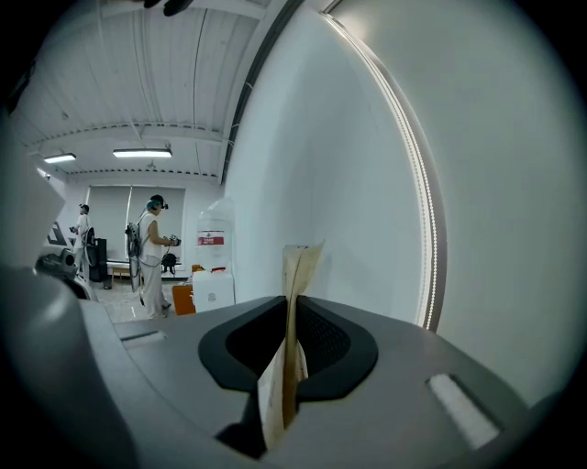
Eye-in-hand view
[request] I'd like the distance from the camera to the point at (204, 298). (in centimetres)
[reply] 78.4 centimetres from the camera.
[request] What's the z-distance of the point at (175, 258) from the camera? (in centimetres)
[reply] About 289.2 centimetres.
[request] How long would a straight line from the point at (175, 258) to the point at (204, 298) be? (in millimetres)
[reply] Somewhere around 3255 millimetres.
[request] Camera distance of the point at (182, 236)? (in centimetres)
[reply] It's about 305.5 centimetres away.
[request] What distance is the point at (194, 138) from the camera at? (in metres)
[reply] Depth: 1.738 metres.
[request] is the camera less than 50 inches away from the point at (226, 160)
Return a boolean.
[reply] False
